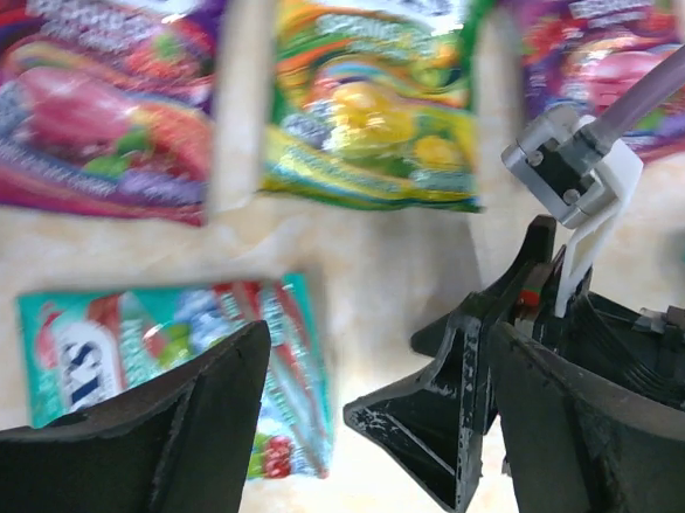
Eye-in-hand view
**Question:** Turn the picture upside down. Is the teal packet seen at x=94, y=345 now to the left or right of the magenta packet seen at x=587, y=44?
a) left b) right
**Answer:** b

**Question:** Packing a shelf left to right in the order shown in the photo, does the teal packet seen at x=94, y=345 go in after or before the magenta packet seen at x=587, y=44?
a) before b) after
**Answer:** a

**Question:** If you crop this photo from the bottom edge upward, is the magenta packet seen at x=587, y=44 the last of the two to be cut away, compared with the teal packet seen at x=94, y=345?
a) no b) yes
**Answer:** b

